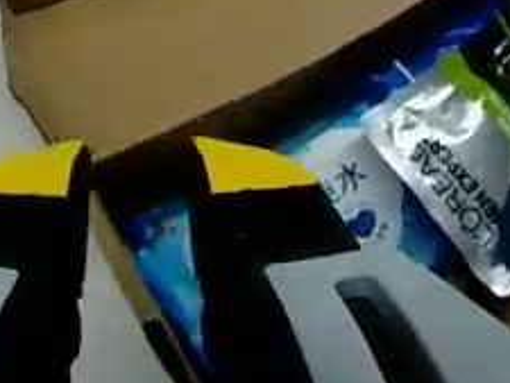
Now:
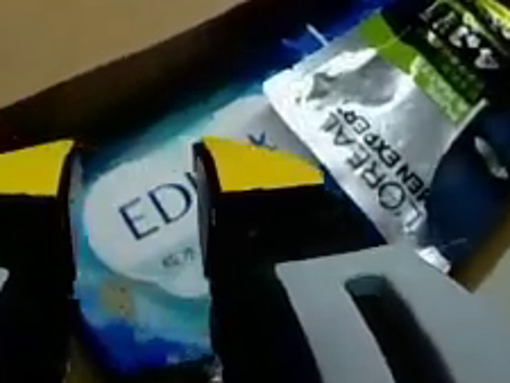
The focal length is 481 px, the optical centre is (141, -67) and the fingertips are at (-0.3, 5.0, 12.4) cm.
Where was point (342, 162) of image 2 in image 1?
[429, 189]
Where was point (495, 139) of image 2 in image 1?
out of view
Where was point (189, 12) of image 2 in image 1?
[297, 51]
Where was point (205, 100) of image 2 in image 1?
[300, 132]
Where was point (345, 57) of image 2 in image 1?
[429, 92]
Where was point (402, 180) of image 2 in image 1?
[479, 205]
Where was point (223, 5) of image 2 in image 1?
[332, 44]
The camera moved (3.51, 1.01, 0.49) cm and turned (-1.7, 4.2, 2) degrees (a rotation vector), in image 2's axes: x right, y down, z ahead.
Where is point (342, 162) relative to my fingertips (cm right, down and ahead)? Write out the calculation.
Same point in image 1: (429, 189)
Lens distortion: too large to triangulate
Depth ≈ 16.5 cm
Right of the camera ≈ 8.1 cm
Down from the camera ≈ 9.2 cm
Offset = (right, down, depth) − fingertips = (8.1, 9.2, 16.5) − (-0.3, 5.0, 12.4) = (8.4, 4.2, 4.1) cm
Between the fingers? no
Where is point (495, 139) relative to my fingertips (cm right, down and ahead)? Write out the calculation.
Same point in image 1: out of view, so can't triangulate
Depth ≈ 16.0 cm
Right of the camera ≈ 16.2 cm
Down from the camera ≈ 9.4 cm
Offset = (right, down, depth) − fingertips = (16.2, 9.4, 16.0) − (-0.3, 5.0, 12.4) = (16.5, 4.4, 3.6) cm
Between the fingers? no
